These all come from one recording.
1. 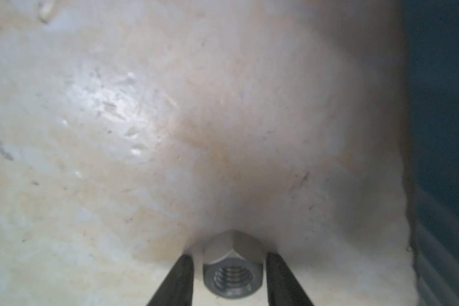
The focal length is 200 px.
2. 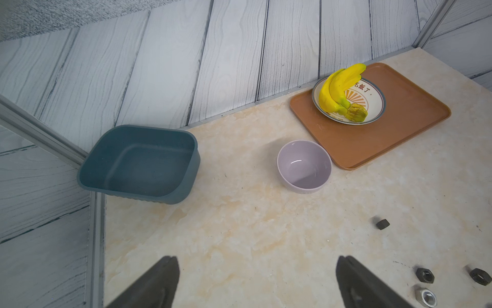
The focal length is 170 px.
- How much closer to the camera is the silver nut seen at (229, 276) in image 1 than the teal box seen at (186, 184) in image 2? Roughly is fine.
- 28 centimeters
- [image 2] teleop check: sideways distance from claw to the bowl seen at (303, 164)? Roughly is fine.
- right 12 centimeters
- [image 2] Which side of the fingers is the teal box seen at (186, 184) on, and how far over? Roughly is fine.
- left 14 centimeters
